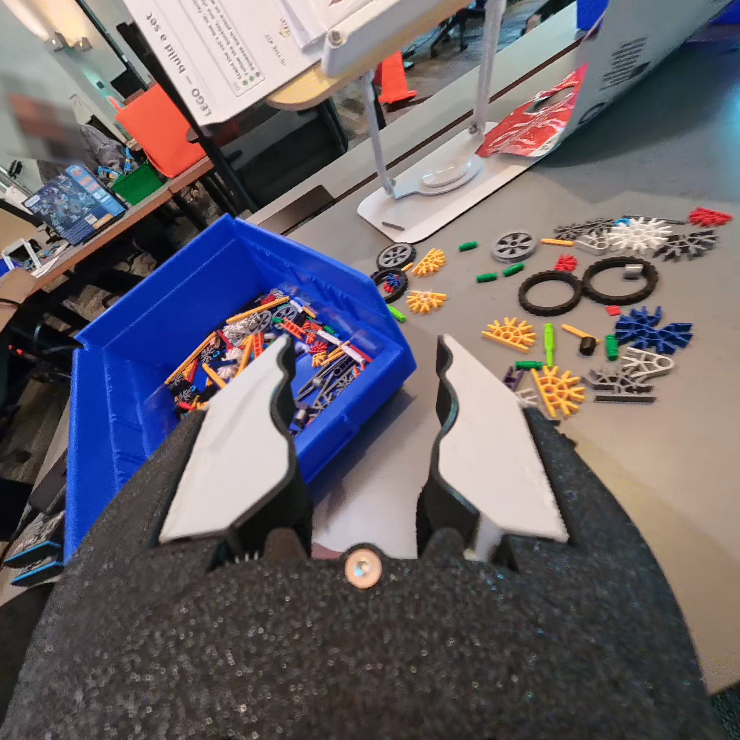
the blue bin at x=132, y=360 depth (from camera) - 14 in
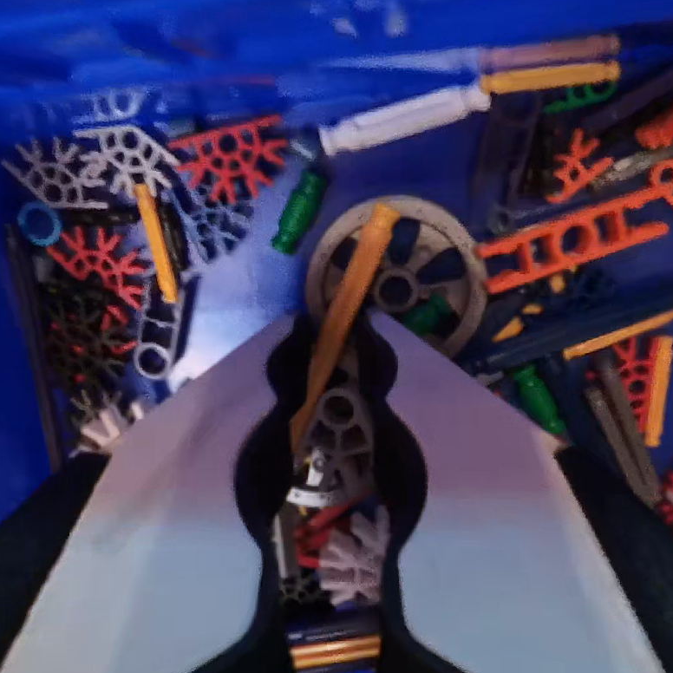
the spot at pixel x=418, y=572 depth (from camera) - 3 in
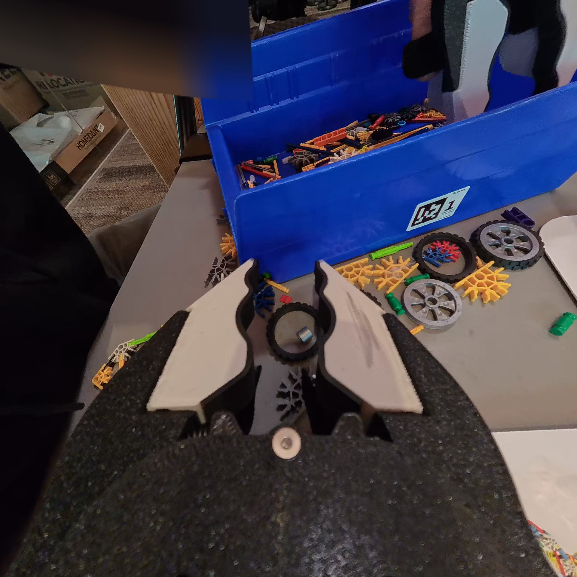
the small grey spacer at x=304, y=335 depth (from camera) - 7 in
